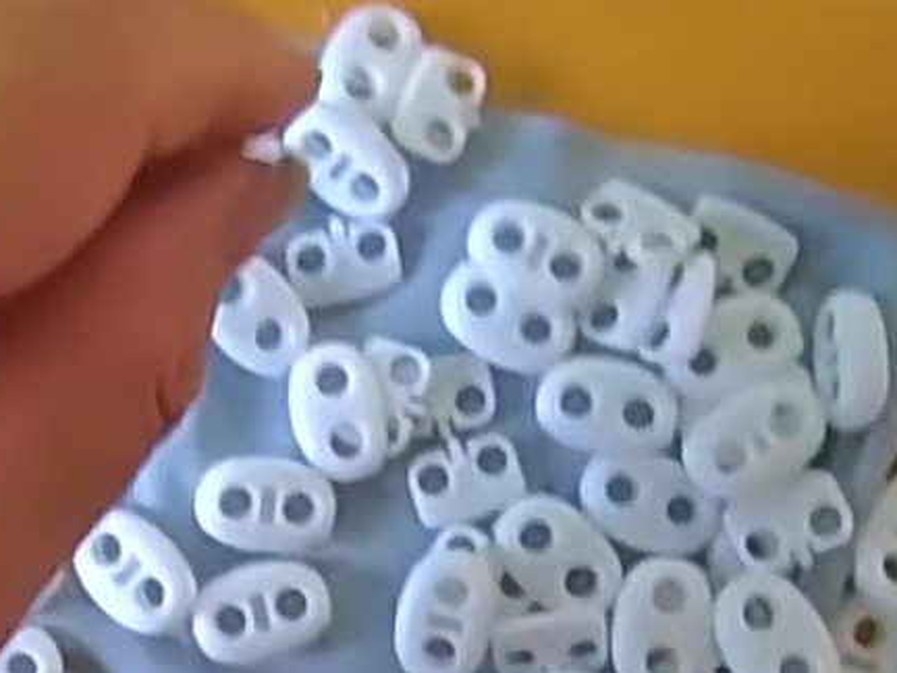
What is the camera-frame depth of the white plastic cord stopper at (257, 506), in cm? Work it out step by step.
Edges: (194, 506), (336, 506)
Real size across the view ~ 2.3 cm
Apparent size = 336 - 194 = 142 px
Focal length ~ 1370 px
Distance from the camera = focal length * real size / apparent size = 1370 * 2.3 / 142 = 22.2 cm
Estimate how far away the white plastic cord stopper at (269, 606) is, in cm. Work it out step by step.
Edges: (192, 615), (331, 615)
Real size across the view ~ 2.3 cm
Apparent size = 331 - 192 = 139 px
Distance from the camera = focal length * real size / apparent size = 1370 * 2.3 / 139 = 22.7 cm
